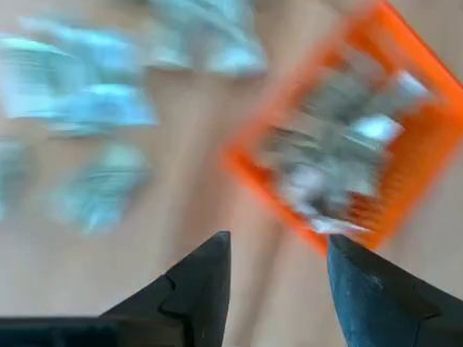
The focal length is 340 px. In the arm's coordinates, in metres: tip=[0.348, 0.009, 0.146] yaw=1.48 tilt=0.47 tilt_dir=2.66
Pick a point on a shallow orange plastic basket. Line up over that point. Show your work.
Shallow orange plastic basket: pixel (439, 126)
Going straight down, the gripper lands at: (230, 234)
Gap right in the picture ~ 0.151 m
Gap up in the picture ~ 0.079 m
Picture right, in the arm's axes = (cos(yaw), sin(yaw)) = (cos(1.48), sin(1.48)) = (0.091, 0.996)
Picture up, in the arm's axes = (-sin(yaw), cos(yaw)) = (-0.996, 0.091)
Move = gap right * picture right + gap up * picture up = 0.151 * (0.091, 0.996) + 0.079 * (-0.996, 0.091) = (-0.065, 0.158) m
Goal = tip + move = (0.348, 0.009) + (-0.065, 0.158) = (0.283, 0.167) m
Length of the move = sqrt((-0.065)**2 + 0.158**2) = 0.171 m
Lined up to begin with (within 0.02 m)? 0.171 >= 0.02, so no
